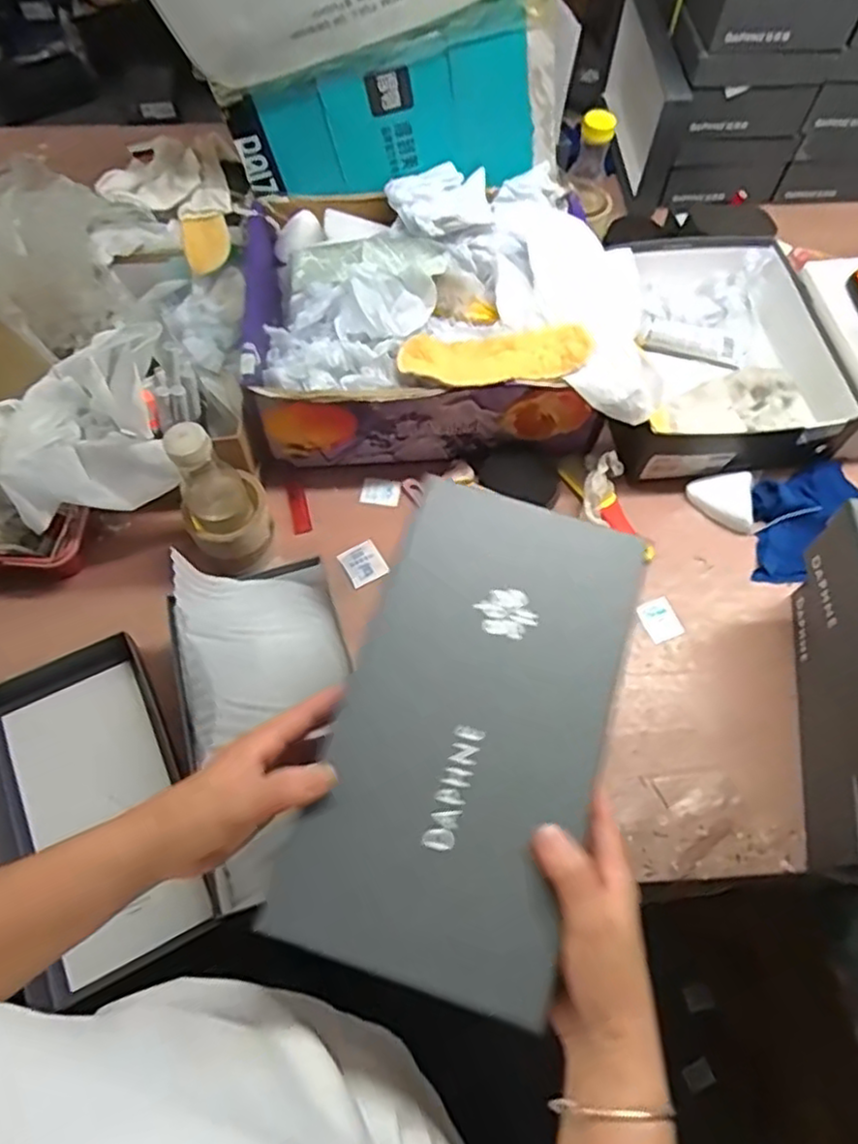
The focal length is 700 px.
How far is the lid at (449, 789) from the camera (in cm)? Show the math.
Endpoints: (554, 512), (398, 985)
Real size ≈ 30.4 cm
Apparent size = sqrt((554 - 398)^2 + (985 - 512)^2) = 498 px
Distance from the camera = focal length * real size / apparent size = 700 * 30.4 / 498 = 42.7 cm
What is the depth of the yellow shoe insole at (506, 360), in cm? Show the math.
Endpoints: (396, 364), (592, 352)
Real size ≈ 20.9 cm
Apparent size = sqrt((592 - 396)^2 + (364 - 352)^2) = 196 px
Distance from the camera = focal length * real size / apparent size = 700 * 20.9 / 196 = 74.6 cm
